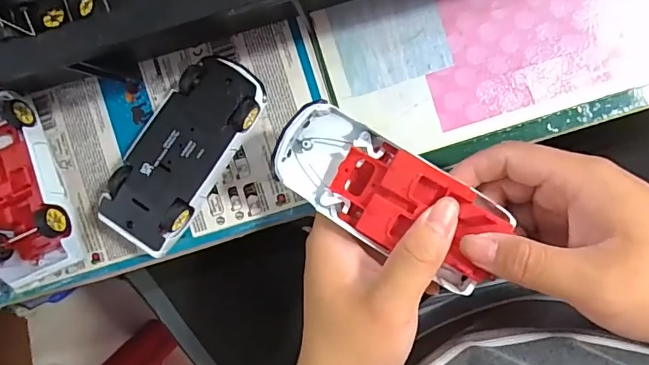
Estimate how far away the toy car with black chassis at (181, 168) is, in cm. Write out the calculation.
Endpoints: (241, 64), (125, 238)
True span ≈ 13.7 cm
Span in the image = √((241 − 125)² + (238 − 64)²) = 209 px
Focal length ≈ 470 px
Distance = focal length × true span / span in the image = 470 × 13.7 / 209 = 30.8 cm
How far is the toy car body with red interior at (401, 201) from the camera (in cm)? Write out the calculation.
Endpoints: (274, 147), (492, 278)
True span ≈ 13.9 cm
Span in the image = √((492 − 274)² + (278 − 147)²) = 254 px
Distance = focal length × true span / span in the image = 470 × 13.9 / 254 = 25.7 cm
